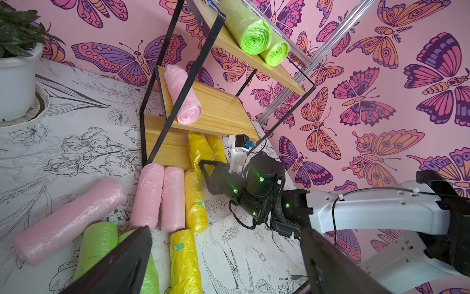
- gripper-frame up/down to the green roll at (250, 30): 12.0 centimeters up
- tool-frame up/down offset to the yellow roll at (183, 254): 23.6 centimeters down
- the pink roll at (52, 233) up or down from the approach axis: down
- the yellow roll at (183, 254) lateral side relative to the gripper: left
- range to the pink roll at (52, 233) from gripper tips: 30.4 centimeters
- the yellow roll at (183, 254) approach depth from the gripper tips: 13.3 centimeters
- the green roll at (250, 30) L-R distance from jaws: 3.6 centimeters right
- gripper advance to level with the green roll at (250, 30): 23.8 centimeters
